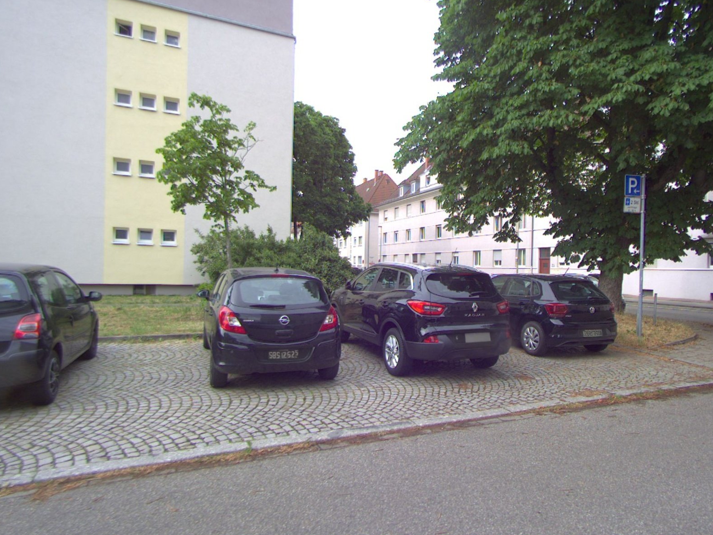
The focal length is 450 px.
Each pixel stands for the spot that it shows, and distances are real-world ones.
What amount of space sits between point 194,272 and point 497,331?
16826mm

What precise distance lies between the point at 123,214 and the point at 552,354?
702 inches

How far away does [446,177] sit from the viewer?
12757 millimetres

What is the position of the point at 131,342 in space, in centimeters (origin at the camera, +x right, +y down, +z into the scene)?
(-399, 129, 816)

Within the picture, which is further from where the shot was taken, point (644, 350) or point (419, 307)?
point (644, 350)

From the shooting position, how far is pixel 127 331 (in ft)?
28.8

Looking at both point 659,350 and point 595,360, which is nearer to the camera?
point 595,360

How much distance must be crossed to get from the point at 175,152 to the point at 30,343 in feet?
23.3

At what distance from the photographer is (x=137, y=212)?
63.8 ft

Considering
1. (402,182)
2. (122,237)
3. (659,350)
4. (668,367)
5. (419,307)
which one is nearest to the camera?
(419,307)

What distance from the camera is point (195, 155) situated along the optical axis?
10.9 meters

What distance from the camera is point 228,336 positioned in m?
5.43

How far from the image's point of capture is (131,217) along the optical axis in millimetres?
19356

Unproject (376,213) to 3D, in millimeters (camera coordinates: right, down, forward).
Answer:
(2974, -7494, 64507)

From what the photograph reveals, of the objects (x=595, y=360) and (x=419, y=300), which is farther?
(x=595, y=360)

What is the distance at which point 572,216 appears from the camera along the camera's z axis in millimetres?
12106

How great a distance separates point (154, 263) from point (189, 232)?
1.92 m

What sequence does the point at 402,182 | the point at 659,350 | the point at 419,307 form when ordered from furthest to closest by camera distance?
the point at 402,182 → the point at 659,350 → the point at 419,307

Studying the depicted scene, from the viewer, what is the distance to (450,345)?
607 centimetres

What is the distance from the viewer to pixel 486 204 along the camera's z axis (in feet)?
38.9

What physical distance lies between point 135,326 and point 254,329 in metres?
4.70

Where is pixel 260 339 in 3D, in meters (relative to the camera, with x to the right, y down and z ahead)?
(-1.15, 0.83, 5.46)

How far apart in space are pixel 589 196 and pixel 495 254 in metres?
29.0
